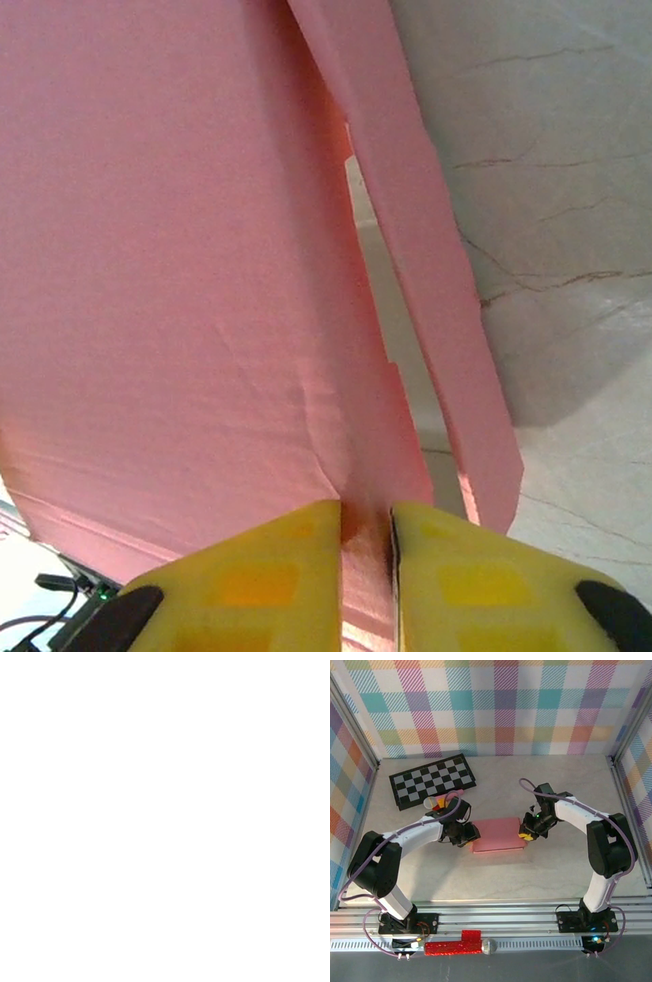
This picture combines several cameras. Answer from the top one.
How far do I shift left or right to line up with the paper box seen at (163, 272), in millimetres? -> left 41 millimetres
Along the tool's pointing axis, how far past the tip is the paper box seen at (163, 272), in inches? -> 1.3 inches
